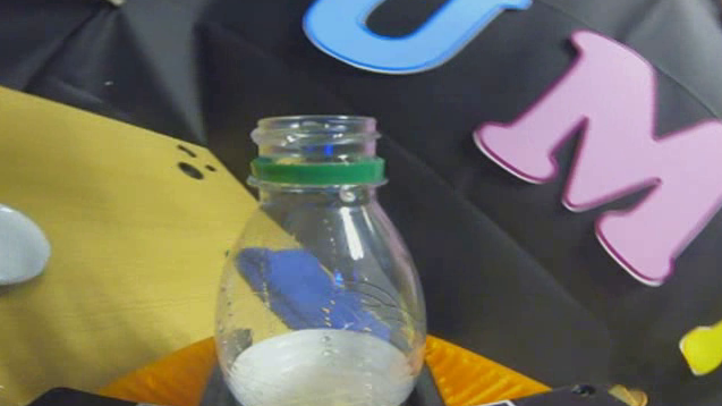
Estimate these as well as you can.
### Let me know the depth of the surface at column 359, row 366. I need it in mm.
86 mm

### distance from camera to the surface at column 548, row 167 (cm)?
42.6 cm

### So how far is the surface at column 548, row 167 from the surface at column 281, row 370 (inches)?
18.1 in

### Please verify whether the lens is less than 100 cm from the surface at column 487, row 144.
yes

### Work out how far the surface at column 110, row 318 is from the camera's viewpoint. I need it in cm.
18.5 cm

